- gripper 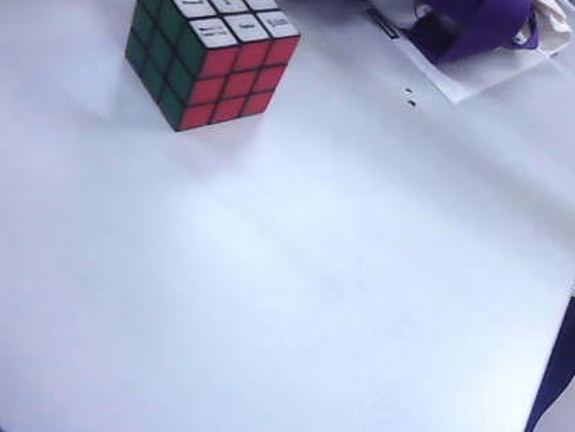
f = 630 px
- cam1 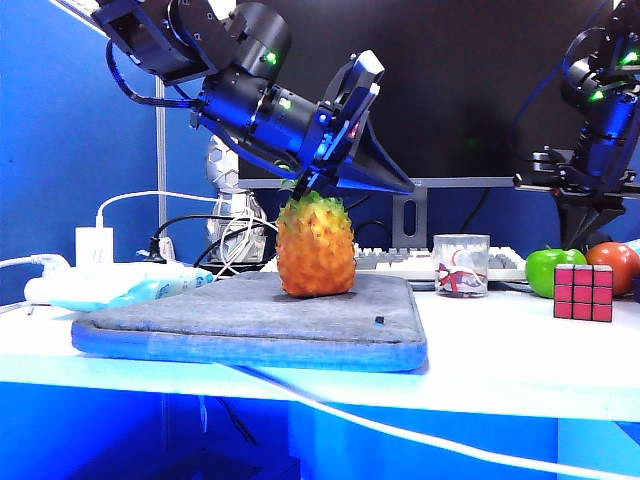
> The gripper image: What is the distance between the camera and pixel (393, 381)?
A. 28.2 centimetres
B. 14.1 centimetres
A. 28.2 centimetres
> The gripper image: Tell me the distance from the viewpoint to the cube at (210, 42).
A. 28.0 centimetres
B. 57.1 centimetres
A. 28.0 centimetres
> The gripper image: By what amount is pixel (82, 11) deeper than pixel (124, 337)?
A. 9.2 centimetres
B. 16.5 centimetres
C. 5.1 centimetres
A. 9.2 centimetres
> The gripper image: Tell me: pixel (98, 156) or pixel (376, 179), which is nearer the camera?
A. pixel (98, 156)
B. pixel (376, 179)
A. pixel (98, 156)
